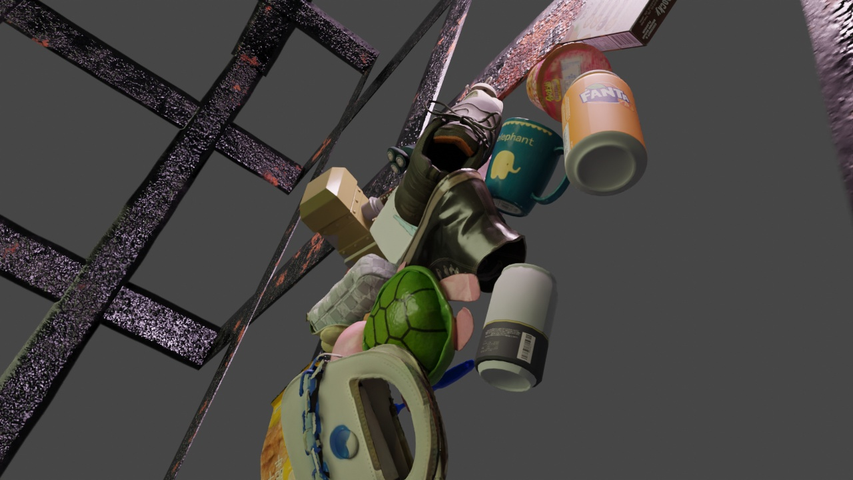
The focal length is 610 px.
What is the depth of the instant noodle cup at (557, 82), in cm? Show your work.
Edge pixels: (593, 46), (534, 105)
Real size ≈ 10.8 cm
Size in the image = √((593 − 534)² + (105 − 46)²) = 83 px
Distance = focal length × real size / size in the image = 610 × 10.8 / 83 = 79.4 cm
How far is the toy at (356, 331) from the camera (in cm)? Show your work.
Edge pixels: (337, 337), (474, 327)
Real size ≈ 16.0 cm
Size in the image = √((474 − 337)² + (337 − 327)²) = 137 px
Distance = focal length × real size / size in the image = 610 × 16.0 / 137 = 71.2 cm
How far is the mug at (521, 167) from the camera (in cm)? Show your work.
Edge pixels: (521, 117), (521, 217)
Real size ≈ 12.3 cm
Size in the image = 217 − 117 = 100 px
Distance = focal length × real size / size in the image = 610 × 12.3 / 100 = 75.0 cm
